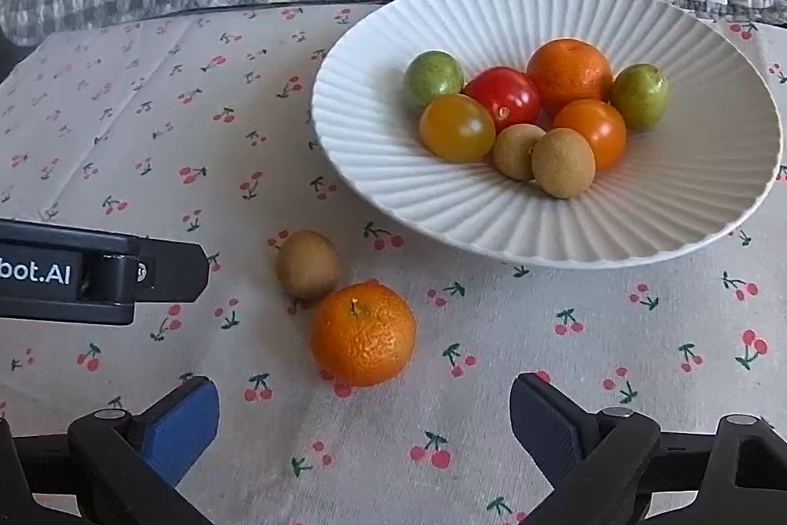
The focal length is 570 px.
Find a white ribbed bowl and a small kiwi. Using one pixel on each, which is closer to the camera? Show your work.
White ribbed bowl: at (671, 209), depth ≈ 19.4 cm
Small kiwi: at (308, 264), depth ≈ 21.7 cm
Depths: 19.4 < 21.7
Closer: white ribbed bowl
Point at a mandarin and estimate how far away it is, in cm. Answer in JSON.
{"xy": [363, 335], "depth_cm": 18.9}
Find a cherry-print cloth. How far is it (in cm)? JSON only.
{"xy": [709, 331], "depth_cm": 19.0}
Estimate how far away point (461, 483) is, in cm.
17.3
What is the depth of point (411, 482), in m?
0.176
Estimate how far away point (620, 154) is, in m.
0.232
